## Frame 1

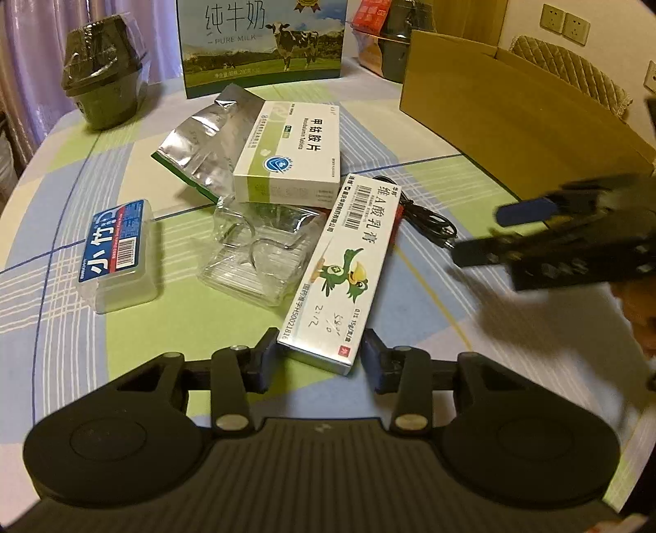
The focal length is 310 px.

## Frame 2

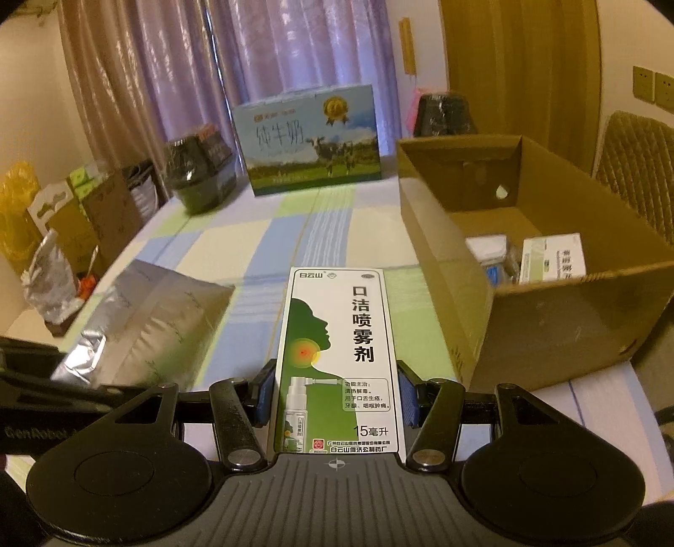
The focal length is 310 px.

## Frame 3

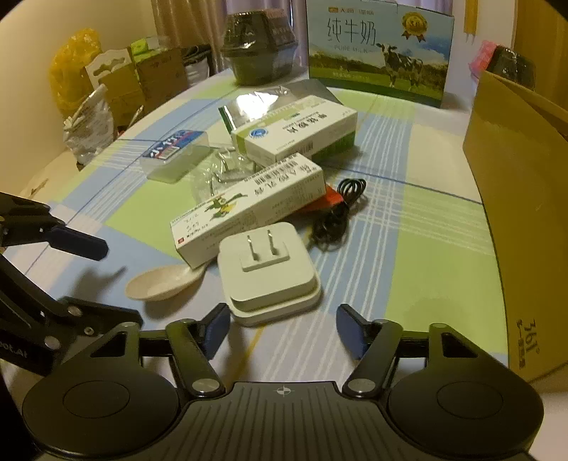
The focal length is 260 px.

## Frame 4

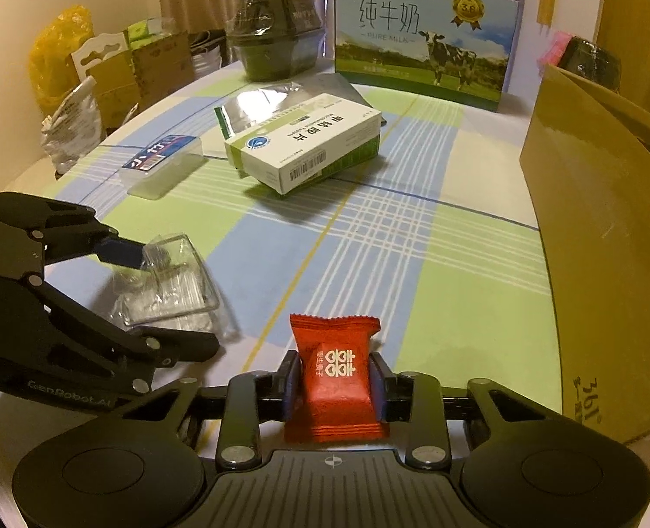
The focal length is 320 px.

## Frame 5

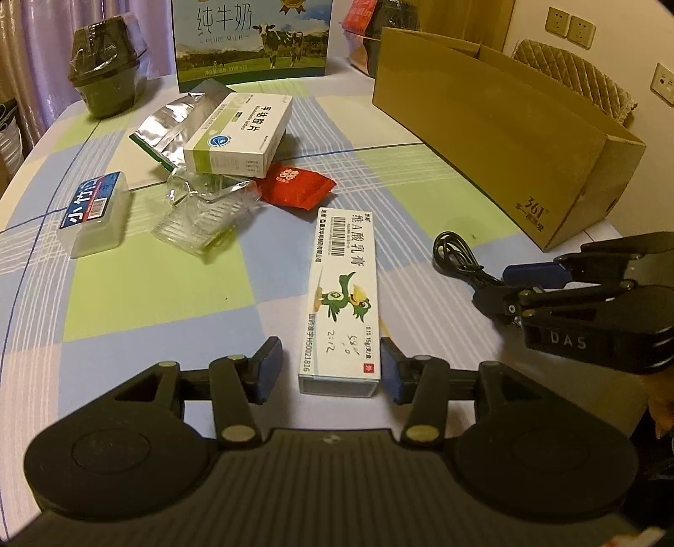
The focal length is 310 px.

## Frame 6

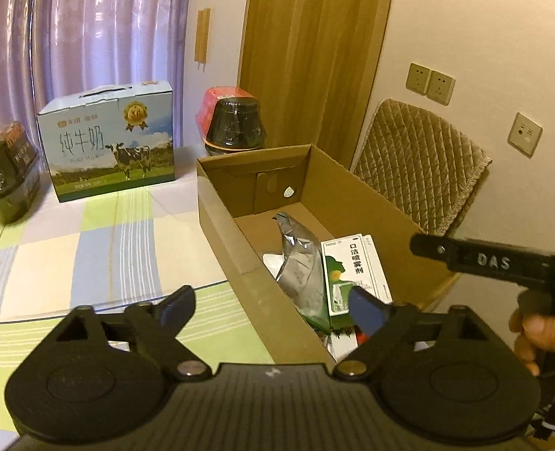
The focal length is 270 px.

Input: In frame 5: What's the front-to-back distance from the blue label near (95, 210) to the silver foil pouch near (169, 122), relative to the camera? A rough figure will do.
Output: 0.06 meters
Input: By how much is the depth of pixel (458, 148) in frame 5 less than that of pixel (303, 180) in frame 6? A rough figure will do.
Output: 0.21 meters
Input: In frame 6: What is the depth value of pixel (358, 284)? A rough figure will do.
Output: 0.29 meters
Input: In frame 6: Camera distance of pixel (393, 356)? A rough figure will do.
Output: 0.07 meters
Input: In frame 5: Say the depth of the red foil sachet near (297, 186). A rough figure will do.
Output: 0.25 meters
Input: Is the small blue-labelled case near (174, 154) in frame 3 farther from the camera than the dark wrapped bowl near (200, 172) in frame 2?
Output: no
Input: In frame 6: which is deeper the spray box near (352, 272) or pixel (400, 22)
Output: pixel (400, 22)
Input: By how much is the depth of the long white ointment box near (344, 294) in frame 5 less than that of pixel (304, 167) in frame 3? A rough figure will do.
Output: 0.04 meters
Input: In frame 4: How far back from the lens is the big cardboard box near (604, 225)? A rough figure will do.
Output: 0.13 meters
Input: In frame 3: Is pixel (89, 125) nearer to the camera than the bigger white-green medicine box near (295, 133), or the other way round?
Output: the bigger white-green medicine box near (295, 133)
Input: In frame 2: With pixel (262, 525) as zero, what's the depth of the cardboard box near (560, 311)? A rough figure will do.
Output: 0.13 meters
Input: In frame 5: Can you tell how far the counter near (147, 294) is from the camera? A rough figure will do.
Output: 0.19 meters
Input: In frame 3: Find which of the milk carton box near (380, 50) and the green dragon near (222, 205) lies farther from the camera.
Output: the milk carton box
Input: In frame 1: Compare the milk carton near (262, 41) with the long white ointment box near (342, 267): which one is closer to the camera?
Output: the long white ointment box
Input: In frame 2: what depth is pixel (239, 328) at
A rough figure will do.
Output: 0.36 meters
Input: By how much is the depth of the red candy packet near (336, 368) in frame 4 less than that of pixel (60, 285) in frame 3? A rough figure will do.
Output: 0.07 meters
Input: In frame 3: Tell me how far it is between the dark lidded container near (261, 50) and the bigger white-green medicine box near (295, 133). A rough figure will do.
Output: 0.34 meters
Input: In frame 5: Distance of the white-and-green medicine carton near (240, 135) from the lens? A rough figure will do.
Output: 0.24 meters
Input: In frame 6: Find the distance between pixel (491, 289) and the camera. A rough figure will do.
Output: 0.63 meters
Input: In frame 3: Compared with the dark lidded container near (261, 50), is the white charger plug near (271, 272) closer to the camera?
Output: yes
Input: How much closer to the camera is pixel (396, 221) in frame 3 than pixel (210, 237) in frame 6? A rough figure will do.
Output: 0.19 meters
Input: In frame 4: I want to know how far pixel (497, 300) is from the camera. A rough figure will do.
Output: 0.20 meters
